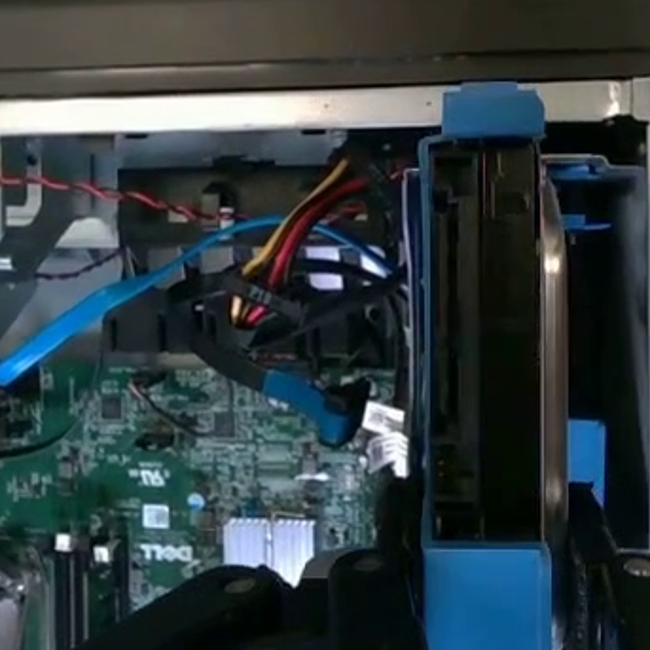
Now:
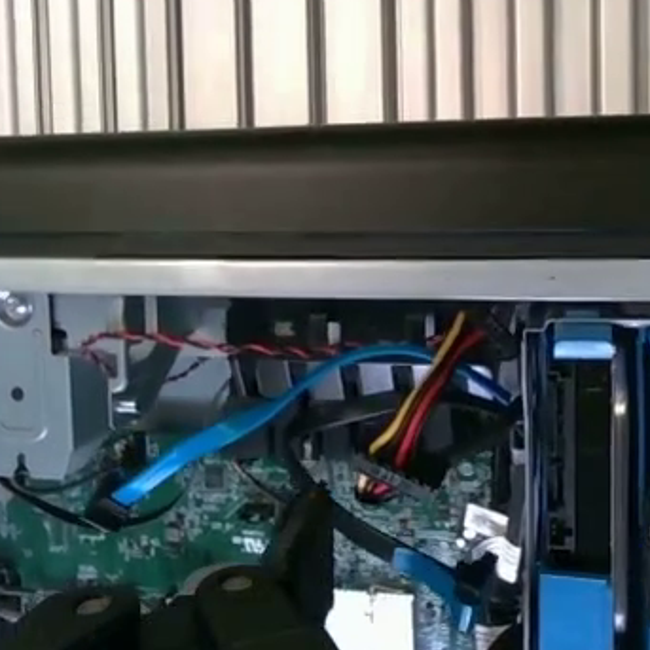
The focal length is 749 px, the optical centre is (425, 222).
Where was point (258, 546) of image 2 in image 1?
[156, 479]
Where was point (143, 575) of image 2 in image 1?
[32, 515]
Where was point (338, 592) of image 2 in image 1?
[236, 520]
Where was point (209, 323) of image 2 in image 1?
[102, 214]
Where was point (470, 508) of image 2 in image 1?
[369, 407]
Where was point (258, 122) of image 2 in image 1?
hidden
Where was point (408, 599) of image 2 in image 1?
[310, 525]
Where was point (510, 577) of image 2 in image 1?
[408, 473]
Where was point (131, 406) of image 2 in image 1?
[8, 262]
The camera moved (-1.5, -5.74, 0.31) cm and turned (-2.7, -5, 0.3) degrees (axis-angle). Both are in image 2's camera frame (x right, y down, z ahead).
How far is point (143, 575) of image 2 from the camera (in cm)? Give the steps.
In image 1: (32, 515)
Lens distortion: small
With the camera's turn undone = (32, 515) rotated by (2.7, 5, -0.3) degrees = (119, 466)
Disparity in y = 466 - 575 = -109 px
Pixels from centre = 466 - 222 = 244 px
Depth = (focal length * move down - pixels from centre * move ahead) / disparity = (749 * (-5.74) - 244 * 0.31) / (-109) = (-4299.26 - 75.64) / (-109) = -4374.9 / (-109) = 40.1 cm
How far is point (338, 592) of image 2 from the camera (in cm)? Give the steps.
In image 1: (236, 520)
Lens distortion: small
With the camera's turn undone = (236, 520) rotated by (2.7, 5, -0.3) degrees = (308, 476)
Disparity in y = 476 - 592 = -116 px
Pixels from centre = 476 - 222 = 254 px
Depth = (focal length * move down - pixels from centre * move ahead) / disparity = (749 * (-5.74) - 254 * 0.31) / (-116) = (-4299.26 - 78.74) / (-116) = -4378 / (-116) = 37.7 cm
